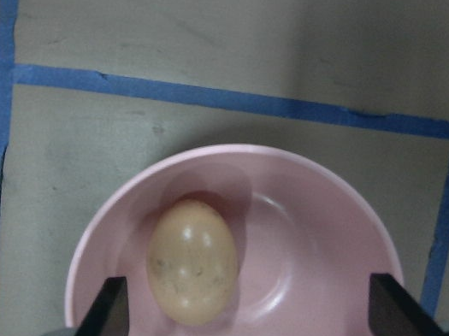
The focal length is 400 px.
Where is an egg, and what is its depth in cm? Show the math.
Pixel: (192, 251)
Edges: (187, 199), (196, 325)
Size in pixels = √((196 − 187)² + (325 − 199)²) = 126 px
True size ≈ 5.7 cm
Depth = focal length × true size ÷ size in pixels = 400 × 5.7 ÷ 126 = 18.1 cm
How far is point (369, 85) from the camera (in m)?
0.20
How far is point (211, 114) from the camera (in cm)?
20.3
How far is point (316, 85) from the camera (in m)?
0.20
